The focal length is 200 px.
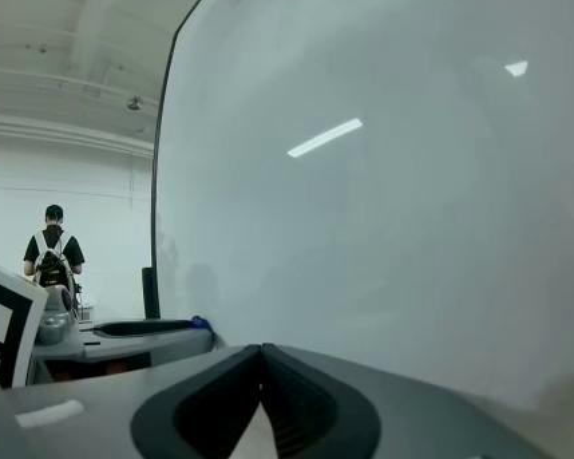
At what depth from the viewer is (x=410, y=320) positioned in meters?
0.069

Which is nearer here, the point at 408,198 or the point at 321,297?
the point at 408,198

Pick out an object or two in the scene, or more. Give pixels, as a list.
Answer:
- person (54, 254)

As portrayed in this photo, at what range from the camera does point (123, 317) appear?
2.085 metres

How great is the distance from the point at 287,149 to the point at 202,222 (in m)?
0.104

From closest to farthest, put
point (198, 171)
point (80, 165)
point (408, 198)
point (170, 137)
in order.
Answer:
point (408, 198) → point (198, 171) → point (170, 137) → point (80, 165)

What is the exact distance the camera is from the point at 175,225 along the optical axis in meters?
0.216

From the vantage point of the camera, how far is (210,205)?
0.164 meters

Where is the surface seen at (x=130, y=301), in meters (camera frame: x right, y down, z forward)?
(-2.147, 0.993, 2.206)

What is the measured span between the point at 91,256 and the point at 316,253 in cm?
310.9

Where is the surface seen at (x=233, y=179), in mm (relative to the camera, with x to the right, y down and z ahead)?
(-39, -37, 145)

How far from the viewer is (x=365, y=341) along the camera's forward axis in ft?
0.258

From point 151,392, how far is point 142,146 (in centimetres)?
306.5

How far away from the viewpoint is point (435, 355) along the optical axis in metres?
0.061

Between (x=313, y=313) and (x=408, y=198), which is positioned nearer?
(x=408, y=198)

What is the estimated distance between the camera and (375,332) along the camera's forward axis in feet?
0.252

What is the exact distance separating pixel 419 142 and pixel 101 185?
3329mm

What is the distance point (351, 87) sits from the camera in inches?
3.51
